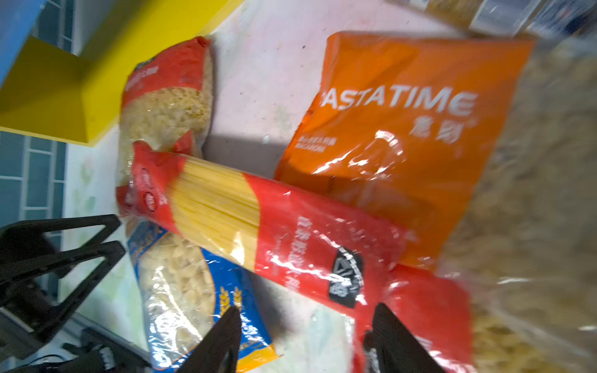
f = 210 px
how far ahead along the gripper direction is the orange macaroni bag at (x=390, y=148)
8.7 centimetres.
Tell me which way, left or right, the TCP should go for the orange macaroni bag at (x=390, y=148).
Right.
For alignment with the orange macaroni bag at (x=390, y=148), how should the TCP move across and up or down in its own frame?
Right 6.5 centimetres, up 4.7 centimetres.
